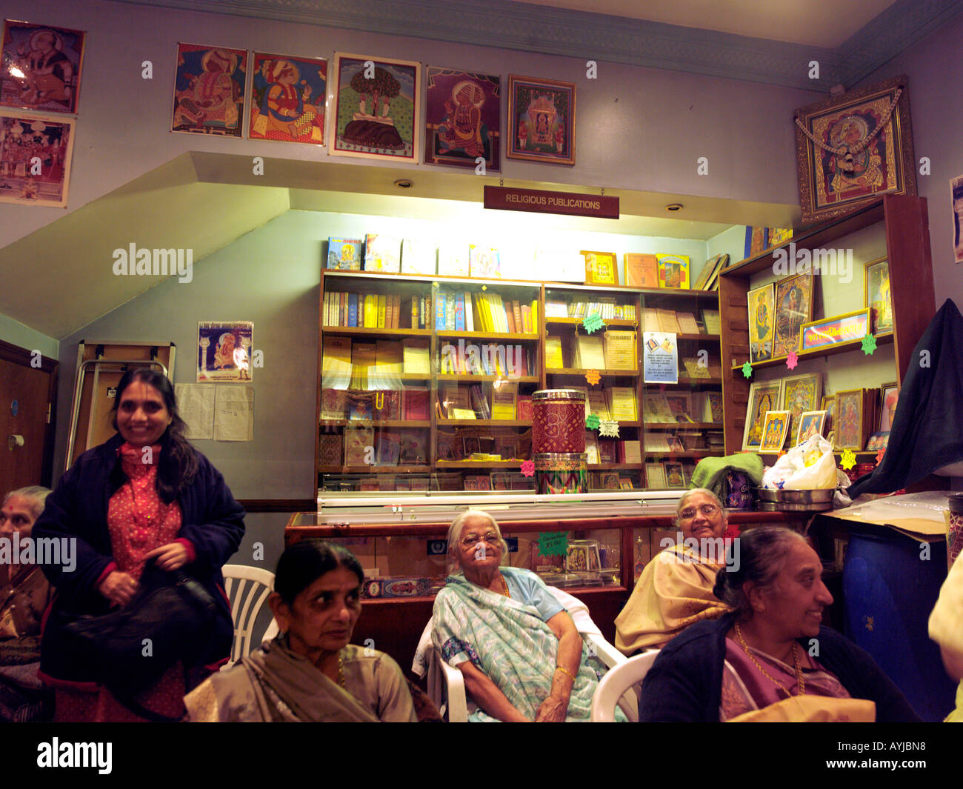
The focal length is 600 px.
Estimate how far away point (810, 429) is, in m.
3.12
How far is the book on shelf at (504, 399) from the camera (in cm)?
386.3
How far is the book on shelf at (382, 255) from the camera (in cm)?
384.6
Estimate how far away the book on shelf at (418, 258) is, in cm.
388.3
